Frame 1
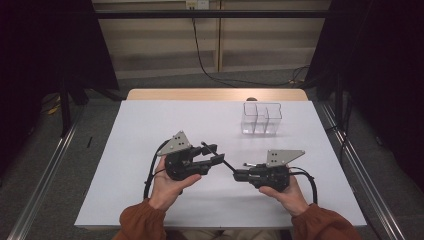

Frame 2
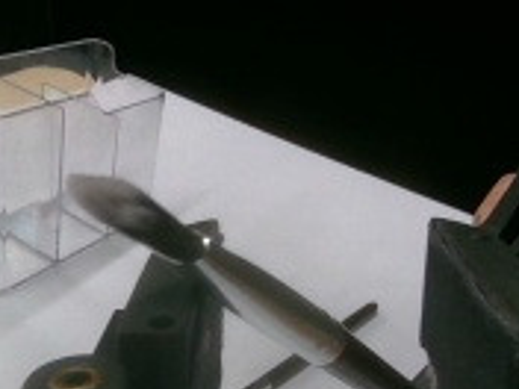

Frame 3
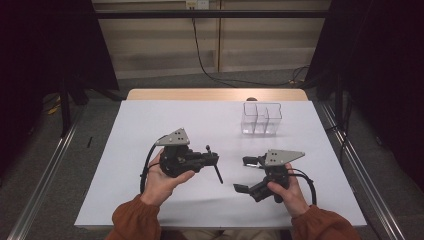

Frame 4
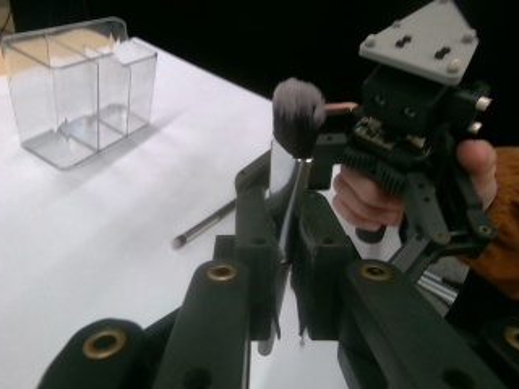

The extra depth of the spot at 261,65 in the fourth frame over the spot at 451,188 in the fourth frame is 27.6 inches.
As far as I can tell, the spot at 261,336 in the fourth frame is 3.1 inches from the camera.
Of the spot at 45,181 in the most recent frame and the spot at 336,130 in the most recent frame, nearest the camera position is the spot at 336,130 in the most recent frame.
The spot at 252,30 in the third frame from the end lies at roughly 40.0 inches from the camera.
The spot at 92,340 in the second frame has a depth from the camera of 12.4 inches.
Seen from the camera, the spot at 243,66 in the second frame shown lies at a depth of 41.1 inches.
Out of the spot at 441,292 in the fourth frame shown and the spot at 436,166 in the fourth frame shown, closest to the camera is the spot at 436,166 in the fourth frame shown.
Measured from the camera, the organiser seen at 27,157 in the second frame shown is 12.1 inches away.
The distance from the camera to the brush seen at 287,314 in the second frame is 3.3 inches.
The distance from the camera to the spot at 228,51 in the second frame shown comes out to 41.3 inches.
